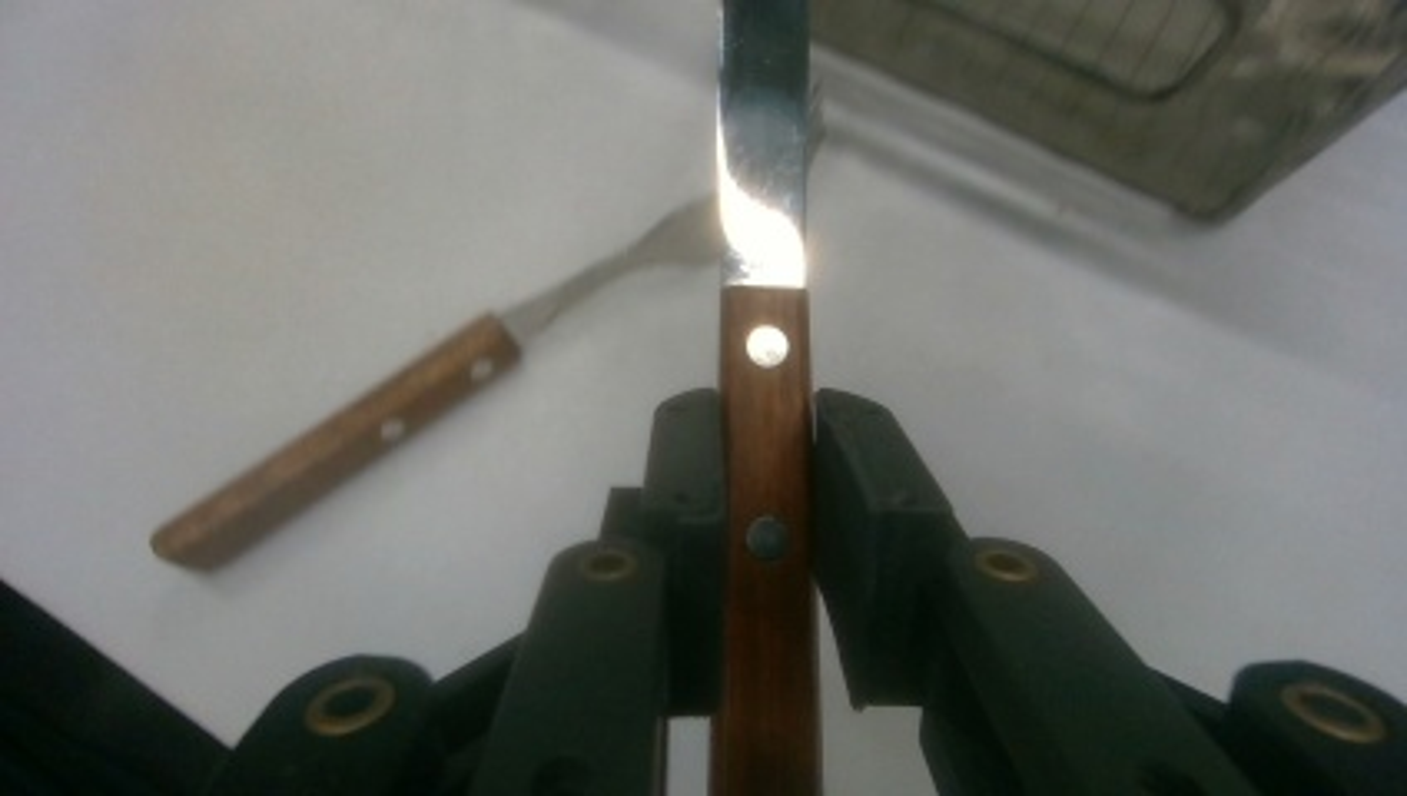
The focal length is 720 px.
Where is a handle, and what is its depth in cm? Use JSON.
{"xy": [343, 442], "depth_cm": 17.7}
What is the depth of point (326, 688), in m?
0.057
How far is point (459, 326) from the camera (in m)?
0.197
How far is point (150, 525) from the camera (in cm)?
19.0
